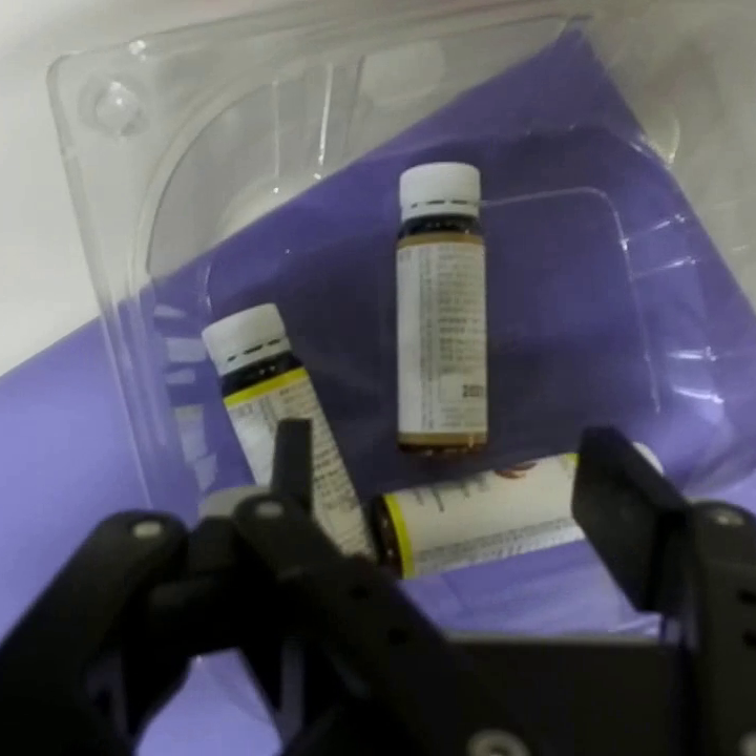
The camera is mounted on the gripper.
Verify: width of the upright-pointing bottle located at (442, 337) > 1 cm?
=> Yep.
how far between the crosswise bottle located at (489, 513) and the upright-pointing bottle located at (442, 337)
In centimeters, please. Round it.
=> Around 5 cm.
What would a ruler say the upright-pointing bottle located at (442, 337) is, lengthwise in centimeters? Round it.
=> Roughly 8 cm.
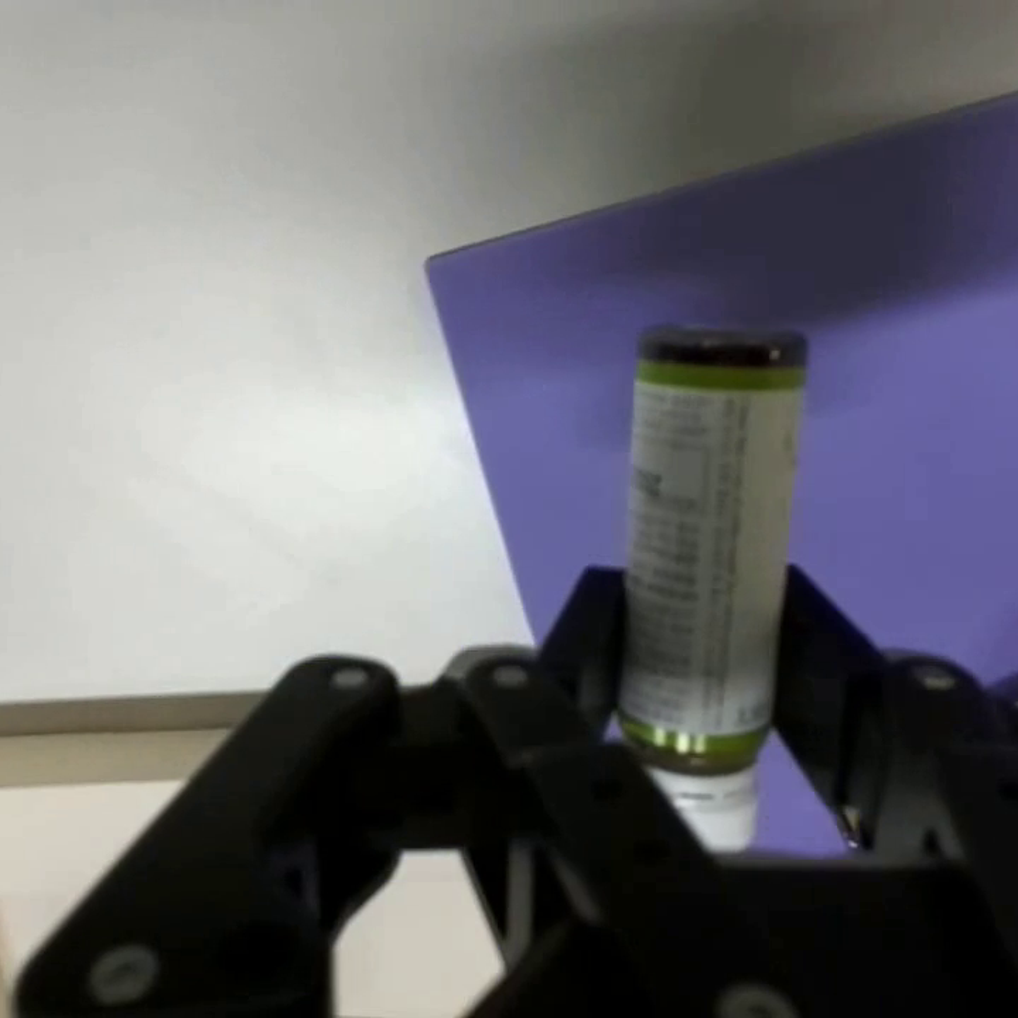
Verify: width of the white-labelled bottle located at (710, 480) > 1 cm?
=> Yep.
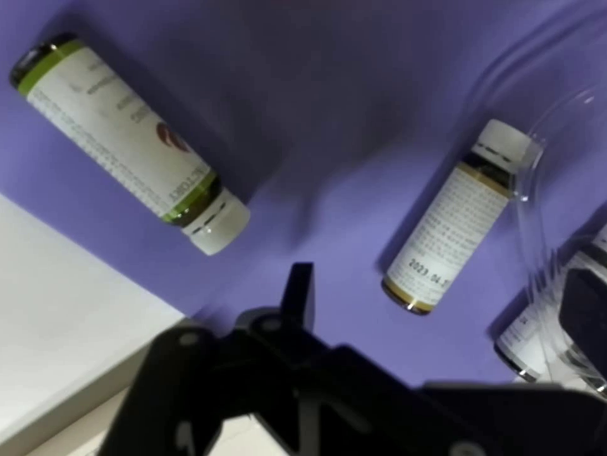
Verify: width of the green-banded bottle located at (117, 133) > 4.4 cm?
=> Nope.
